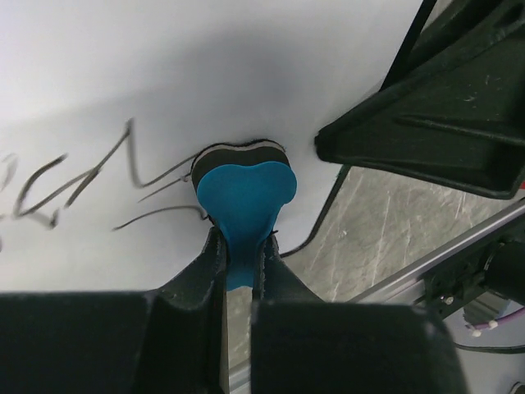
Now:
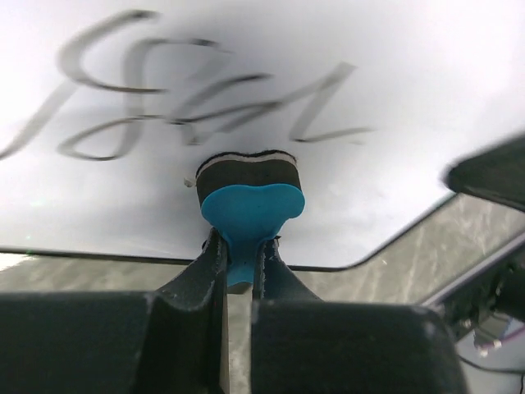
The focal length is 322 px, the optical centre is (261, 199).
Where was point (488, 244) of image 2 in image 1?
[475, 215]
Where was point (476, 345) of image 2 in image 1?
[468, 326]
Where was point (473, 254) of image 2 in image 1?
[457, 227]
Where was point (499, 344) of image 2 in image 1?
[495, 325]
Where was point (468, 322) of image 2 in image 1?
[451, 298]
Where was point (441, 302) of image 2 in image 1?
[421, 278]
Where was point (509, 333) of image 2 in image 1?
[507, 314]
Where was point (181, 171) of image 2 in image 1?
moved
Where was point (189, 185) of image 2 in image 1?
moved
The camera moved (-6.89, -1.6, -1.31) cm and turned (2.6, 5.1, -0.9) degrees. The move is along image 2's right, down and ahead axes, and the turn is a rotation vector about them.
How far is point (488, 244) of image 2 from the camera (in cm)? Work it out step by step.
In image 1: (475, 215)
Lens distortion: small
Without the rotation = (475, 215) rotated by (-2.6, -5.1, 0.9) degrees = (436, 231)
Disparity in x = 436 - 488 = -52 px
Pixels from centre = 436 - 261 = 175 px
Depth = (focal length * move right - pixels from centre * move ahead) / disparity = (322 * (-6.89) - 175 * (-1.31)) / (-52) = (-2218.58 - (-229.25)) / (-52) = -1989.33 / (-52) = 38.3 cm
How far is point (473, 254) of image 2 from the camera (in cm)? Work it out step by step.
In image 1: (457, 227)
Lens distortion: small
Without the rotation = (457, 227) rotated by (-2.6, -5.1, 0.9) degrees = (420, 243)
Disparity in x = 420 - 473 = -53 px
Pixels from centre = 420 - 261 = 159 px
Depth = (focal length * move right - pixels from centre * move ahead) / disparity = (322 * (-6.89) - 159 * (-1.31)) / (-53) = (-2218.58 - (-208.29)) / (-53) = -2010.29 / (-53) = 37.9 cm
